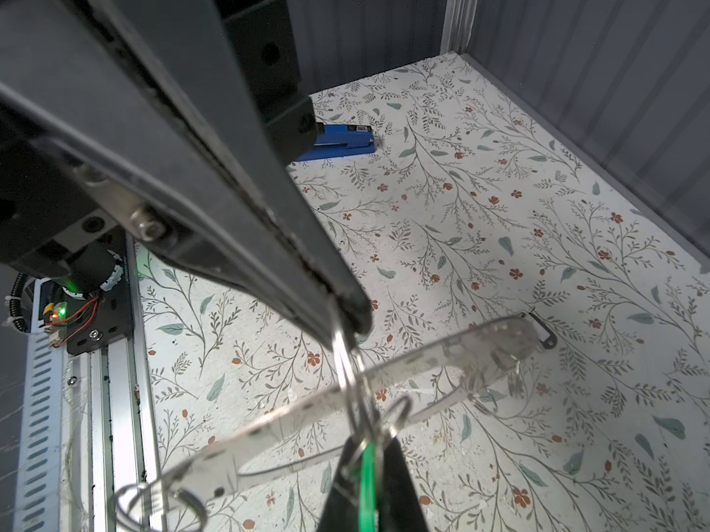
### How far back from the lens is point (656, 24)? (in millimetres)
418 millimetres

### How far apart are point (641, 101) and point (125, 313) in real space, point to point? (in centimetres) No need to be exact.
77 centimetres

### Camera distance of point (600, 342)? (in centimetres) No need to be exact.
38 centimetres

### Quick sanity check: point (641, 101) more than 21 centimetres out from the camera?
Yes

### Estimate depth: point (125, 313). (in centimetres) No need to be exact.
43 centimetres

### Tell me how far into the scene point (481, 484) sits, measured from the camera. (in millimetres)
318 millimetres

